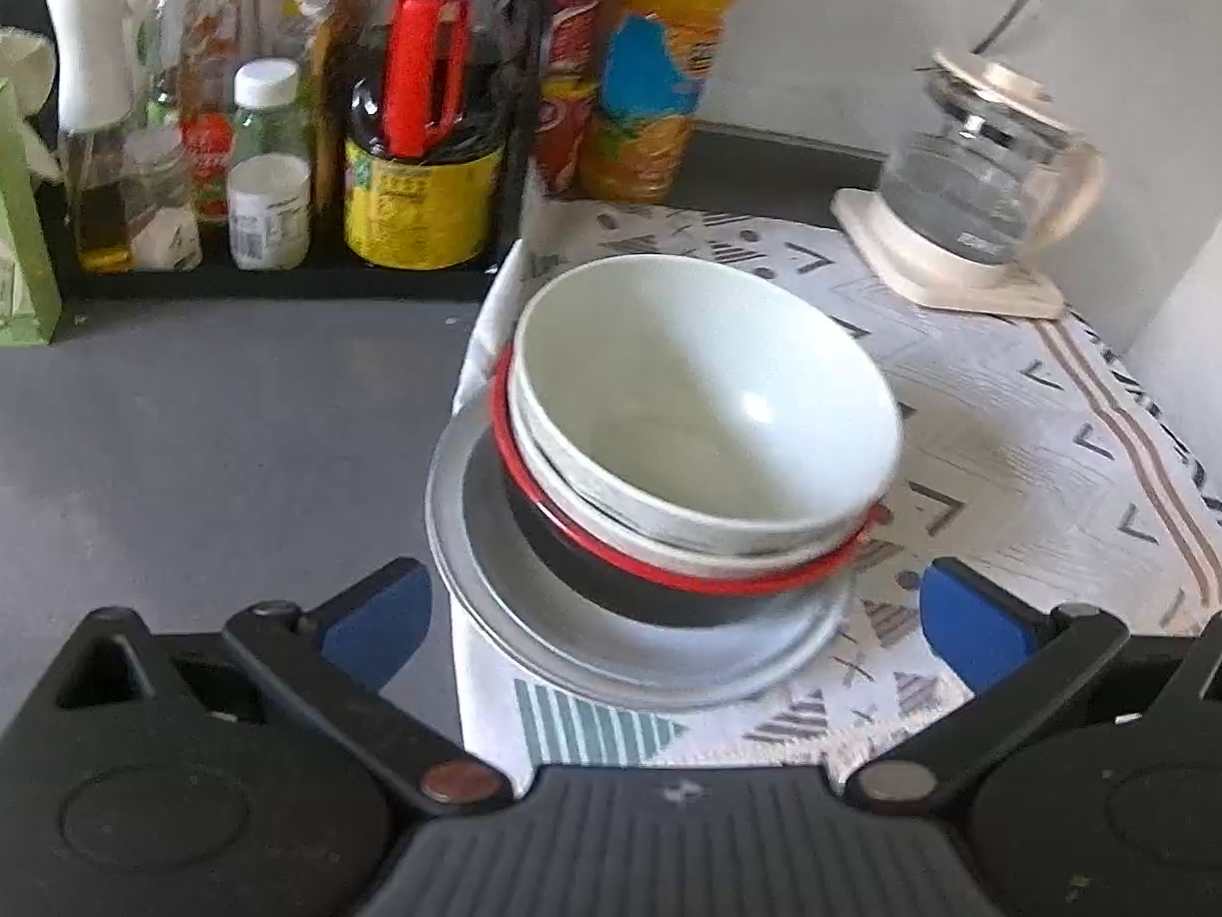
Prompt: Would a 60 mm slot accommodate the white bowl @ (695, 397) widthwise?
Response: no

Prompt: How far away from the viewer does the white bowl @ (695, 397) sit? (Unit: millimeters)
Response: Close to 359 mm.

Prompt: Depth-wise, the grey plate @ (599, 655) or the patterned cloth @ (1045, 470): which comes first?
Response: The nearer one is the grey plate.

